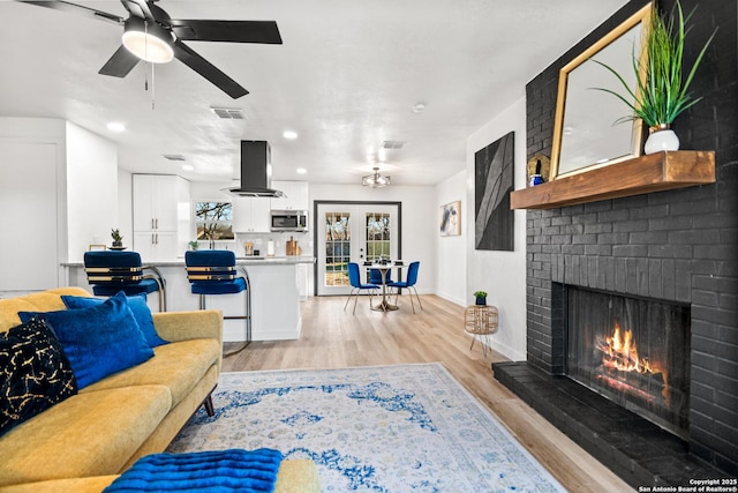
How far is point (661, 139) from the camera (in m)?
1.632
